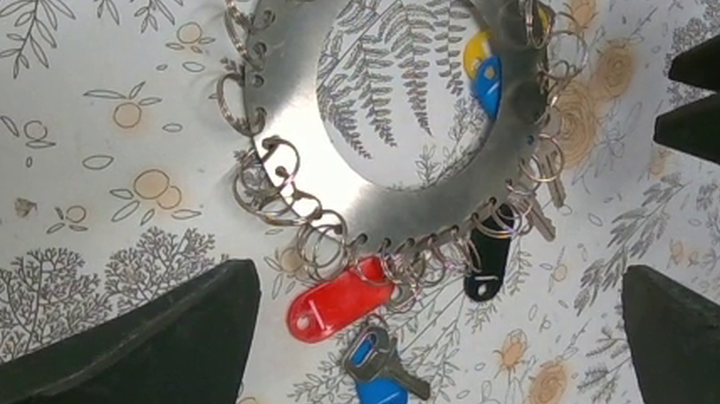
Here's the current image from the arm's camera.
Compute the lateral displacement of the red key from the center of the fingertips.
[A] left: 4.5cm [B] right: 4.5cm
A
